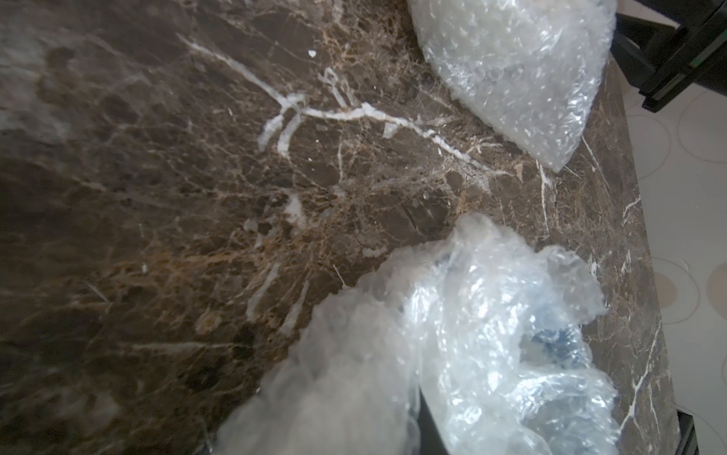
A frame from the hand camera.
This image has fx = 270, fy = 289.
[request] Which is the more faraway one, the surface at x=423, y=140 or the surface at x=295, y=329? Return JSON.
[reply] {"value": "surface at x=423, y=140"}
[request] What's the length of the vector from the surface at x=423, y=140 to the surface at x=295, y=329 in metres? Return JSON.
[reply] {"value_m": 0.127}
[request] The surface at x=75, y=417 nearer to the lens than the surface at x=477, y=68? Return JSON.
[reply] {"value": true}
